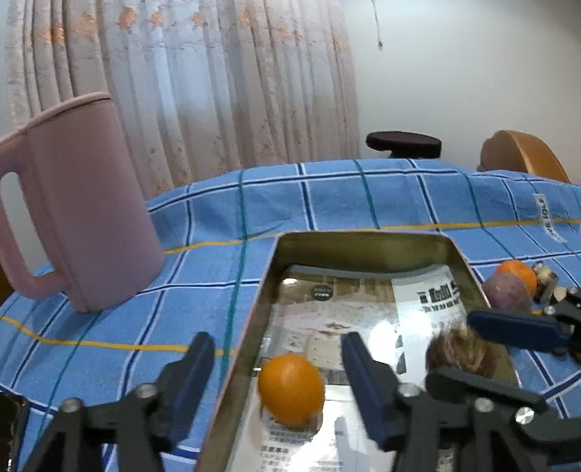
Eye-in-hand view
is the pink jug seen at (x=71, y=214) nearer to camera compared to the orange seen at (x=291, y=389)
(Y/N)
N.

is the shallow metal tray seen at (x=367, y=243) nearer to camera compared to the spot at pixel (x=271, y=68)
(Y/N)
Y.

is the spot at pixel (x=178, y=398) nearer to camera compared to the spot at pixel (x=109, y=198)
(Y/N)
Y.

is the spot at pixel (x=158, y=201) nearer to camera compared to the spot at pixel (x=420, y=229)
(Y/N)
N.

